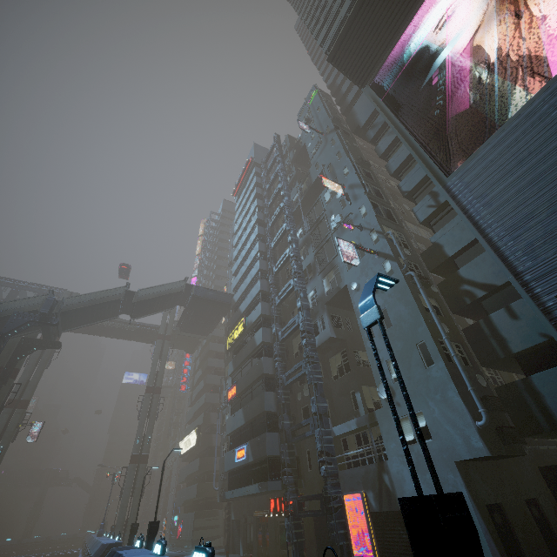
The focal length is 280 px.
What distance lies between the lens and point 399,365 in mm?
15594

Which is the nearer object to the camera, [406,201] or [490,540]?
[490,540]

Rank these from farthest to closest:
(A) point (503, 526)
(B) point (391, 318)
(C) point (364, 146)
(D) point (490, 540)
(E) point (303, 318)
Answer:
1. (C) point (364, 146)
2. (E) point (303, 318)
3. (B) point (391, 318)
4. (A) point (503, 526)
5. (D) point (490, 540)

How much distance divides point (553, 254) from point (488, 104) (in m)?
29.2

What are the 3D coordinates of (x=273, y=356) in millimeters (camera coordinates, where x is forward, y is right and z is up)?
(24734, -425, -6918)

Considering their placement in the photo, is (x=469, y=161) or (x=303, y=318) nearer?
(x=469, y=161)

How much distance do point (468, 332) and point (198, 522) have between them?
134ft

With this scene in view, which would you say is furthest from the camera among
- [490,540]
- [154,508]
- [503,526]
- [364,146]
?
[154,508]

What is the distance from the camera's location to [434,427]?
42.9 feet

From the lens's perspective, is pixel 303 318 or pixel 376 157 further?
pixel 376 157

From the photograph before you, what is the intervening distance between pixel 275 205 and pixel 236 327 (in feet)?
62.3

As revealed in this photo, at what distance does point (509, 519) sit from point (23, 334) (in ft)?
135

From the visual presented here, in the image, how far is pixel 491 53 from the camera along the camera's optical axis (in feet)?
105

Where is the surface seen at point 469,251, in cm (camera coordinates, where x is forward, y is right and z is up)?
(1573, 1079, 150)

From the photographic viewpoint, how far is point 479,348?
13586mm

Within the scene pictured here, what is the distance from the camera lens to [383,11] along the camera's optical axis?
69.5 ft

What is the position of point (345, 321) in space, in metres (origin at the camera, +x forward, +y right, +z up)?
(23.55, 5.63, -3.64)

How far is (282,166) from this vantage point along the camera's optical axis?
3716 centimetres

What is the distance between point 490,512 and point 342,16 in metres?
34.8

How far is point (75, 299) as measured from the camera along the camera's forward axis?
30.2m

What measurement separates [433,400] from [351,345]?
8.87 meters

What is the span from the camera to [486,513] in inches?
440

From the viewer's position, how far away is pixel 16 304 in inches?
1075
